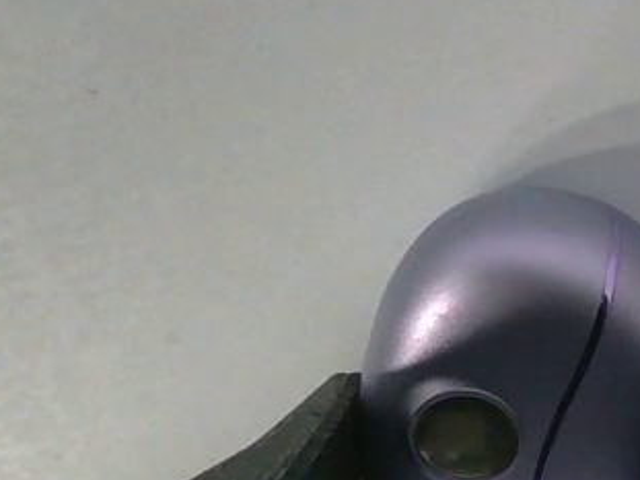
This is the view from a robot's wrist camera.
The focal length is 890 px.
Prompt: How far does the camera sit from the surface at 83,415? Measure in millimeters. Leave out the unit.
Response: 167

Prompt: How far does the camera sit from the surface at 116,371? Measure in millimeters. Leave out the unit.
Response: 162

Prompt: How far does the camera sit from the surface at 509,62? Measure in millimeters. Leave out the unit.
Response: 126

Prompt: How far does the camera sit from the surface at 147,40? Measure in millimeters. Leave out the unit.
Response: 138

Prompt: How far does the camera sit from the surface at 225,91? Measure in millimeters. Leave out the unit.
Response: 138

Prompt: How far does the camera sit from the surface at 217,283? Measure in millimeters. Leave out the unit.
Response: 151

